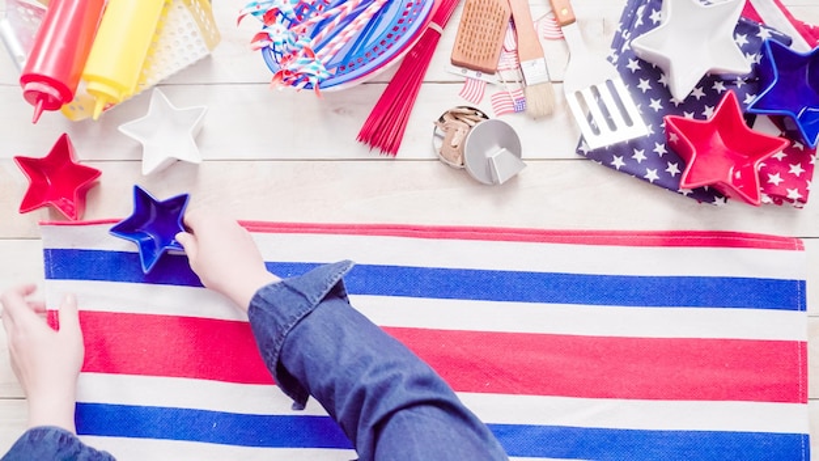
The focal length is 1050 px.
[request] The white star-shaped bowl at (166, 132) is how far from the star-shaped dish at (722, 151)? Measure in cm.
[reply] ~59 cm
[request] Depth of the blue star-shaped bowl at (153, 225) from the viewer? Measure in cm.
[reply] ~111 cm
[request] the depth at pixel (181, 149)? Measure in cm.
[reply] ~111 cm
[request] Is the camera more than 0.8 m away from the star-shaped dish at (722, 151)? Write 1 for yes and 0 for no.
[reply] 1
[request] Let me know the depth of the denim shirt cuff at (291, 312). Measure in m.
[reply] ~1.00 m
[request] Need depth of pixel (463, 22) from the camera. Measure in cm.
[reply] ~111 cm
